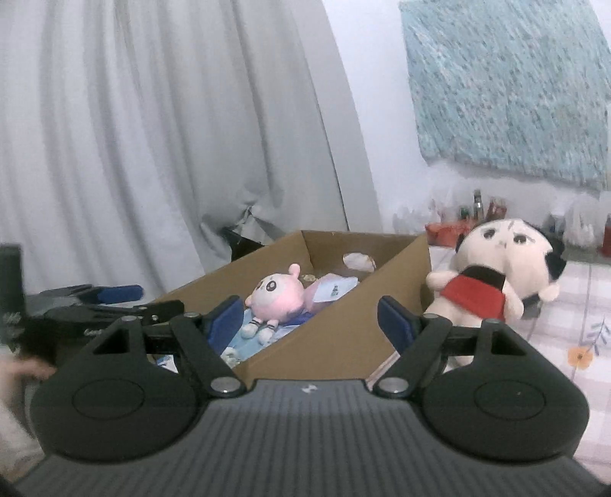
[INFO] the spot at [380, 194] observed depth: 146.7 cm.
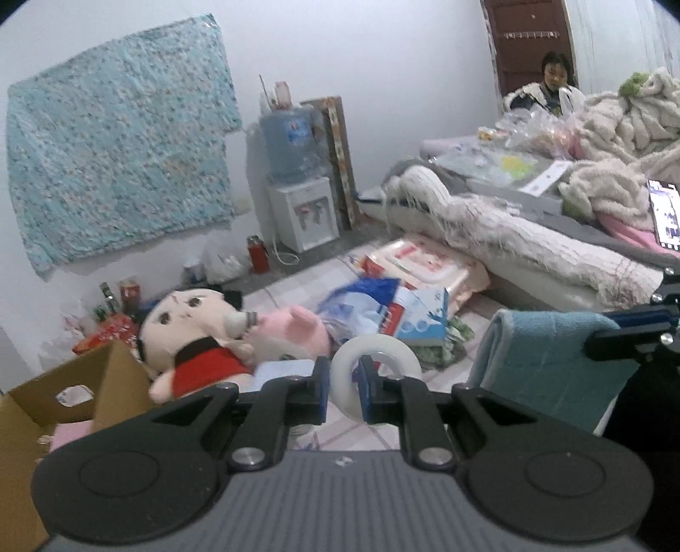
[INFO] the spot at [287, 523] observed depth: 4.3 cm.
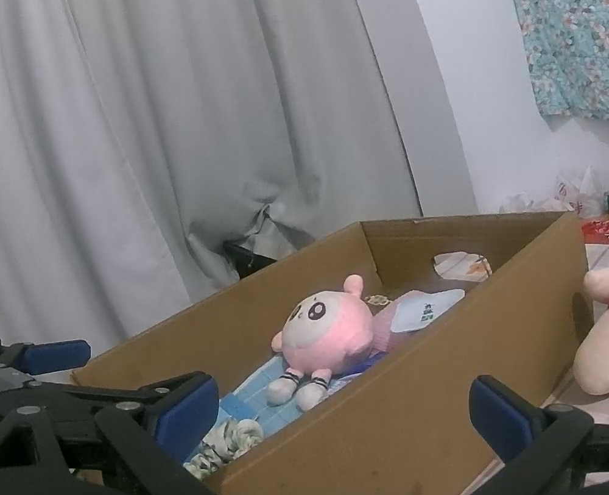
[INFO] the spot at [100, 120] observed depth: 115.2 cm.
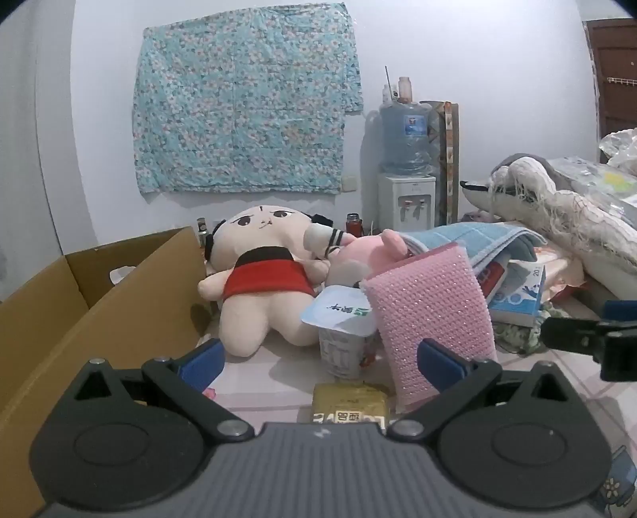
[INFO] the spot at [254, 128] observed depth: 153.4 cm.
